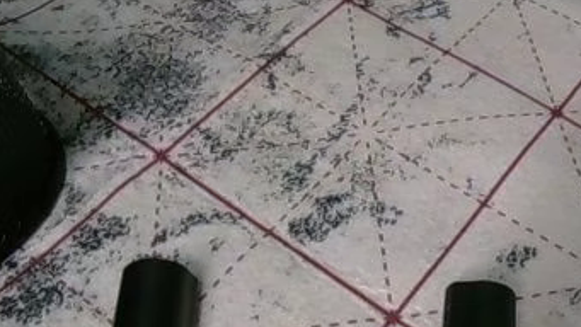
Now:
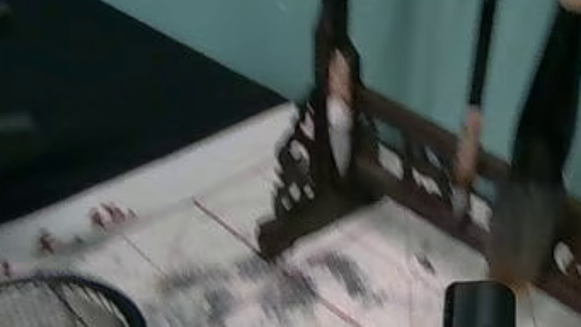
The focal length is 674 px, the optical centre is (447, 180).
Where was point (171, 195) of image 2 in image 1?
out of view
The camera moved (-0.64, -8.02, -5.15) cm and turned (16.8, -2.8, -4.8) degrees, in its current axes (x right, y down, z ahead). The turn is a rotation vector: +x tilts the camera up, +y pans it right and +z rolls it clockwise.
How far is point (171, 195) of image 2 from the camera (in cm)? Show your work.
In image 1: out of view, so can't triangulate
Depth ≈ 39.7 cm
